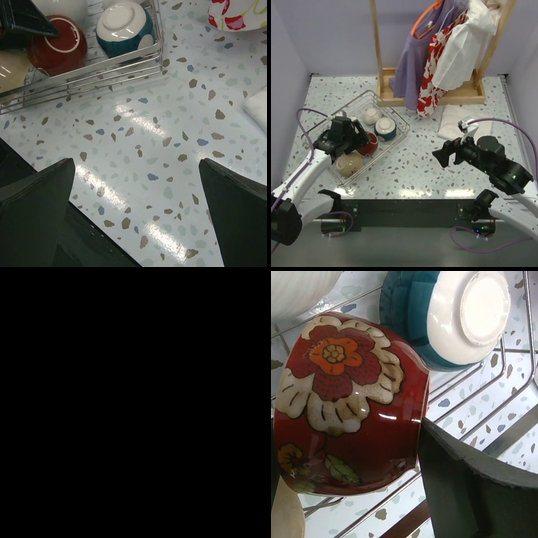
Question: Sideways, where's the teal-banded bowl at pixel x=449, y=296 compared to the fingertips, in metres?
Answer: Right: 0.067 meters.

Question: How much more forward travel do the fingers need to be level with the teal-banded bowl at pixel x=449, y=296, in metres?
Answer: About 0.084 meters.

Question: lateral offset of the beige bowl at pixel x=284, y=518 from the gripper fingers, in metres?
Answer: Left: 0.038 meters.

Question: Need depth of the red bowl at pixel x=348, y=397 from the camera. Measure in metres.
Answer: About 0.105 meters.

